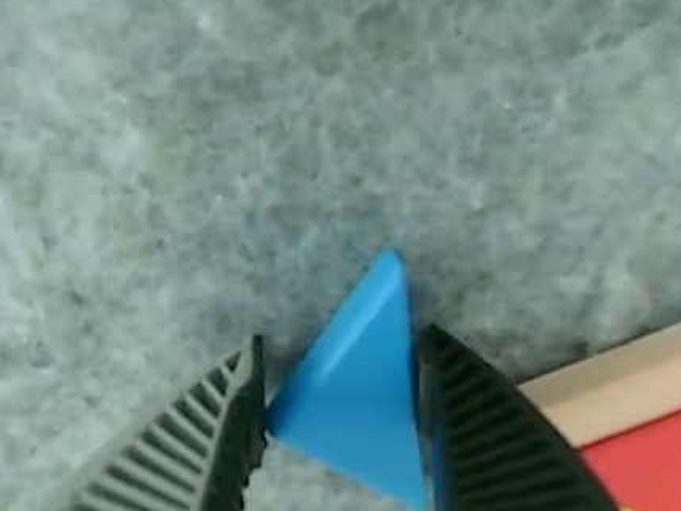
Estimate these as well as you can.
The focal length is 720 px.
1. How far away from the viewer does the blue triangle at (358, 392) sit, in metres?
0.109 m
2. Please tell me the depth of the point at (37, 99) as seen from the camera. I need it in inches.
4.0 in
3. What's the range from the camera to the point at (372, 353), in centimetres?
10.7 cm
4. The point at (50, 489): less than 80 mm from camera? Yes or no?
no
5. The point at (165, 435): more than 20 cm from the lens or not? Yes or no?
no
